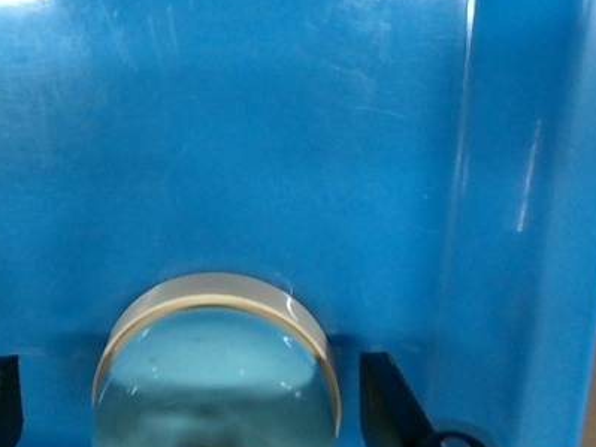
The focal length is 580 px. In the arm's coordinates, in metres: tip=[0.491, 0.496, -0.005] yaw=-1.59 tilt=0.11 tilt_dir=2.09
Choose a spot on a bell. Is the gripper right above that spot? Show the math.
Bell: at (215, 392)
Spot straight below the gripper: (189, 363)
Gap right in the picture ≈ 0.012 m
Gap up in the picture ≈ 0.015 m (measured in the arm's xy plane; from this camera angle, the point appears below the landing spot)
Picture right, in the arm's axes = (cos(yaw), sin(yaw)) = (cos(-1.59), sin(-1.59)) = (-0.019, -1.000)
Picture up, in the arm's axes = (-sin(yaw), cos(yaw)) = (1.000, -0.019)
Move = gap right × picture right + gap up × picture up = 0.012 × (-0.019, -1.000) + 0.015 × (1.000, -0.019) = (0.015, -0.012) m
Goal = tip + move = (0.491, 0.496) + (0.015, -0.012) = (0.506, 0.484) m
Distance to move = √(0.015² + (-0.012)²) = 0.019 m
Lined up (within 0.02 m)? 0.019 < 0.02, so yes
